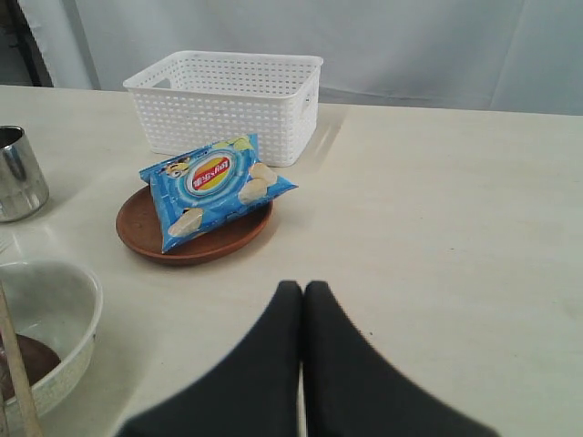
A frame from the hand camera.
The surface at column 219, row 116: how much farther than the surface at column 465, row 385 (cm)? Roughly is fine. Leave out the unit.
21
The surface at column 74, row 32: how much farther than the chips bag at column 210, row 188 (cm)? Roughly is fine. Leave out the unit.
66
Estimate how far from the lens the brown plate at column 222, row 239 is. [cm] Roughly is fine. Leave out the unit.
42
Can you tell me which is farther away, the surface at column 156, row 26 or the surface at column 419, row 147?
surface at column 156, row 26
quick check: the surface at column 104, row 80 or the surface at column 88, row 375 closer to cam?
surface at column 88, row 375
